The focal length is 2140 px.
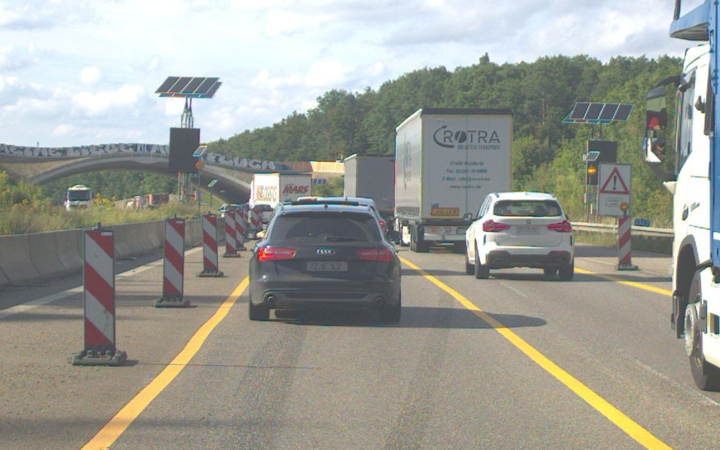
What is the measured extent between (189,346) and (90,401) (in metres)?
5.48

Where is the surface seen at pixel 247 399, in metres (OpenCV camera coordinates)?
(-0.83, 1.28, 15.82)

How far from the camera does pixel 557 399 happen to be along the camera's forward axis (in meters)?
16.3

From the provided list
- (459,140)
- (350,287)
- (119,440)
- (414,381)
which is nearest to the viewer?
(119,440)

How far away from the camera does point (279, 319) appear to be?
25.7 meters

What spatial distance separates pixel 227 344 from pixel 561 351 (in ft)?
10.9

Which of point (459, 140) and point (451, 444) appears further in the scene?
point (459, 140)

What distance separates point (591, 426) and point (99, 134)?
21.3ft

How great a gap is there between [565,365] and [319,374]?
269 cm

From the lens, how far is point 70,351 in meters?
19.8

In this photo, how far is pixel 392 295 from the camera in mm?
24915

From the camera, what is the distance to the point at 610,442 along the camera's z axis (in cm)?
1359

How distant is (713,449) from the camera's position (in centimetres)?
1302

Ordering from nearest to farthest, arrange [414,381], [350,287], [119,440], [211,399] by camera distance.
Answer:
[119,440]
[211,399]
[414,381]
[350,287]

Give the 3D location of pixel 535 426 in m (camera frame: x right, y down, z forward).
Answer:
(1.17, 1.34, 14.32)

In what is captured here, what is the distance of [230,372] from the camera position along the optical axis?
59.7 ft

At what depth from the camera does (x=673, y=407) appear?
15844 mm

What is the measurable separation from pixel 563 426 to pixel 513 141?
4491cm

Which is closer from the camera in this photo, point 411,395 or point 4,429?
point 4,429

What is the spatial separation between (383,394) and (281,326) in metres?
8.12

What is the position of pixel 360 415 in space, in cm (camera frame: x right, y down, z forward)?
(0, 132, 1486)

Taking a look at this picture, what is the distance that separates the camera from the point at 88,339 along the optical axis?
70.8 ft

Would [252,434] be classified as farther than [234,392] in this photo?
No
